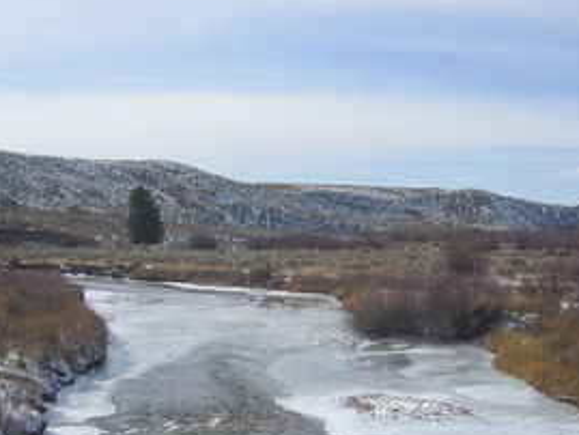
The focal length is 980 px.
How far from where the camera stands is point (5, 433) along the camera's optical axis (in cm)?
1487

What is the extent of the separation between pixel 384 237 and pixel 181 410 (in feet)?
194

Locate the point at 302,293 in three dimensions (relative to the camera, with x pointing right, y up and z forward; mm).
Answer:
(624, -3740, 47387)

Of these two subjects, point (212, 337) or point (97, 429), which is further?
point (212, 337)

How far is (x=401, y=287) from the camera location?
33.8 m

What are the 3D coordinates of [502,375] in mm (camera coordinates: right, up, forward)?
(5172, -3851, 23568)

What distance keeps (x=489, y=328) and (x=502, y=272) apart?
11767 millimetres

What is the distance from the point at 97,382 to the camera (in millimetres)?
22260

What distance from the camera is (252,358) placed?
26.3 meters

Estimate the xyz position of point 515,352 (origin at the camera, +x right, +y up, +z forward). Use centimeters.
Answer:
(594, -355, 2557)

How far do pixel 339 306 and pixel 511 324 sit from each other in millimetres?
12174

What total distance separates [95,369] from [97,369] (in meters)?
0.09

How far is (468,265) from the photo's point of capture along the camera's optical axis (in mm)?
42347

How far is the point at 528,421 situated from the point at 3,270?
34.3 metres

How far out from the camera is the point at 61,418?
17892 mm

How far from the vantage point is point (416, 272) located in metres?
40.4

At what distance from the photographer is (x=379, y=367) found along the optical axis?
25.2 metres

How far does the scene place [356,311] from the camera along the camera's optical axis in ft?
109

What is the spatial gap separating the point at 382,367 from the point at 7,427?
1224 centimetres
